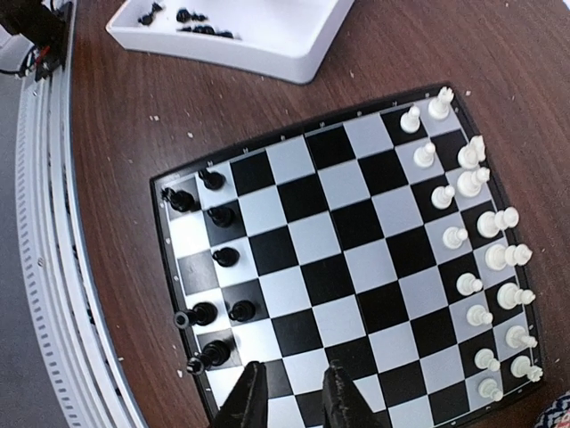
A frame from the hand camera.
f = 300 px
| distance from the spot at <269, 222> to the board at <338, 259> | 2.3 in |
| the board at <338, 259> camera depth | 8.3 in |
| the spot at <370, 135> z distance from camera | 8.9 in |
